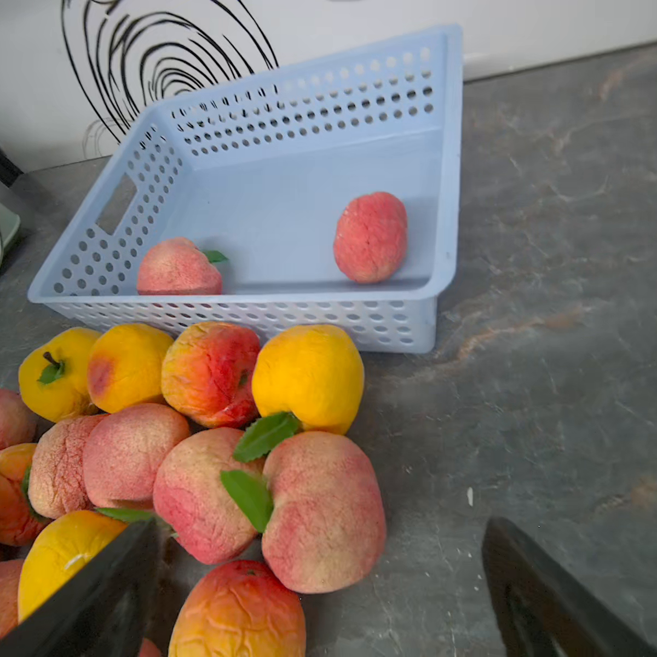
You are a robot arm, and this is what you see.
Hey, is the hand aimed at the orange-red peach at x=327, y=528 to within about 3 centimeters? Return a boolean.
Answer: false
Left or right of the claw is the leaf at x=246, y=489?
Answer: left
Quick one: depth of the blue basket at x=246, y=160?
Answer: 44 centimeters
